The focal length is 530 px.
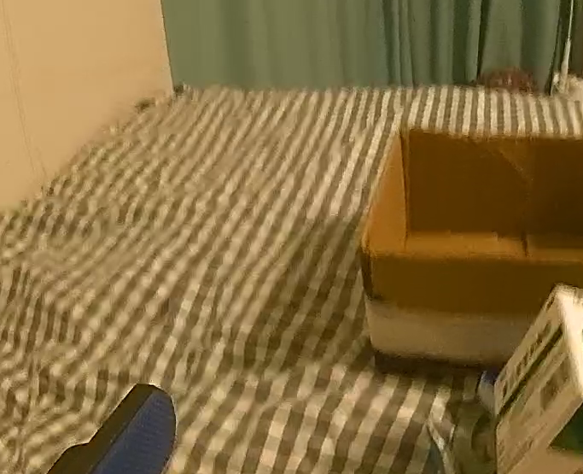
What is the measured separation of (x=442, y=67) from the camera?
2.321m

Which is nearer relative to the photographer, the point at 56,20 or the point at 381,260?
the point at 381,260

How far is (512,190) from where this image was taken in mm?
446

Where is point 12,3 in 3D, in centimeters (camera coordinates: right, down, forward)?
(-36.2, -28.3, 54.5)

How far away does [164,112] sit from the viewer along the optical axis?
793 mm

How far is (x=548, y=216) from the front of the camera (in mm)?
448

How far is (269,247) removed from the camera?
0.494 metres

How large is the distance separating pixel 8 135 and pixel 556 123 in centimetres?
69.6

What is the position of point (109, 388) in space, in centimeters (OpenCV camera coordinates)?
(-15.2, 12.1, 40.1)

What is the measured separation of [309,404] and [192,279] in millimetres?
189

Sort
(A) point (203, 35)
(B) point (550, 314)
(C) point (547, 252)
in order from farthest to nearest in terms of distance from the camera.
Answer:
1. (A) point (203, 35)
2. (C) point (547, 252)
3. (B) point (550, 314)

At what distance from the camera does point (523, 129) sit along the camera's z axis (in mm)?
613

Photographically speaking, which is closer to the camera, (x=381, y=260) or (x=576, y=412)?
(x=576, y=412)

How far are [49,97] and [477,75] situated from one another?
212.3cm

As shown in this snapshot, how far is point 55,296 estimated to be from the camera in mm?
448

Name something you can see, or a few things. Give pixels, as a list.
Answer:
- open cardboard box (530, 244)

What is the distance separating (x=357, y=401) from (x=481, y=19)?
2.278 meters

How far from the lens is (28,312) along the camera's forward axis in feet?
1.471
